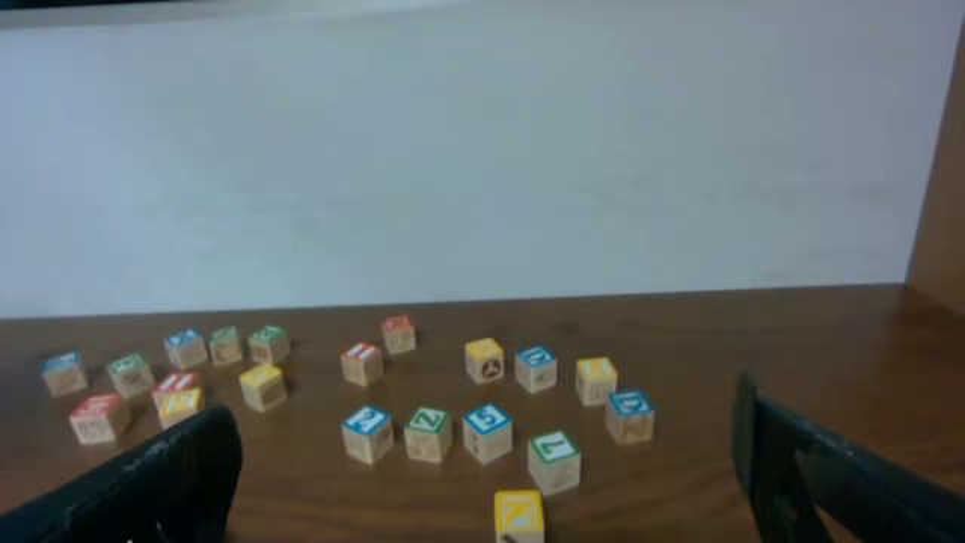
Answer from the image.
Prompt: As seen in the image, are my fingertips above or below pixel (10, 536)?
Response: In the image, the fingertips are above pixel (10, 536).

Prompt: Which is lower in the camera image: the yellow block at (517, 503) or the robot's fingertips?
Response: In the camera image, the yellow block at (517, 503) appears lower than the robot's fingertips.

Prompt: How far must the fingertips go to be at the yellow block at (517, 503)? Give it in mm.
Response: The yellow block at (517, 503) is 247 millimeters away.

